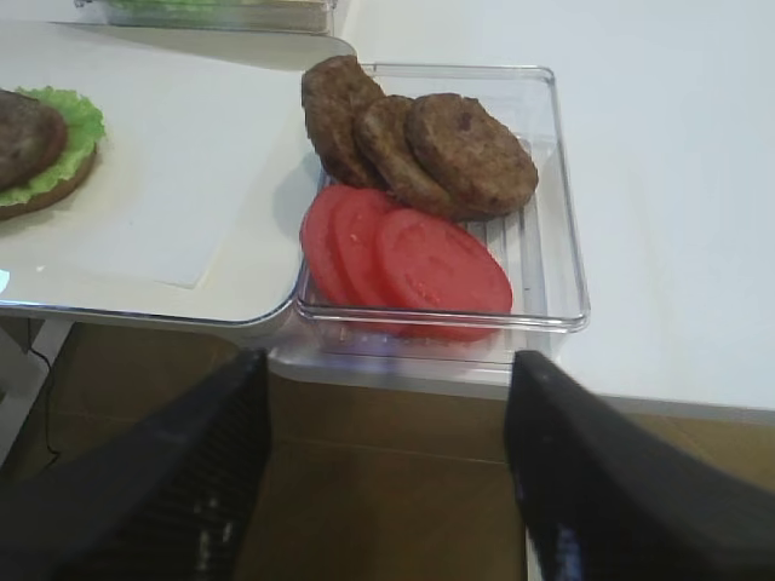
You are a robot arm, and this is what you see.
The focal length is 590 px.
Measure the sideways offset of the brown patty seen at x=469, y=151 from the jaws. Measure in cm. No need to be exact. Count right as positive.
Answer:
5
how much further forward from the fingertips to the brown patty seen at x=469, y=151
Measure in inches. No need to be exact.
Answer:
9
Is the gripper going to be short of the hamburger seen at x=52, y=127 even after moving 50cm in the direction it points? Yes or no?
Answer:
no
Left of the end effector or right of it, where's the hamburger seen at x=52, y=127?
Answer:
left
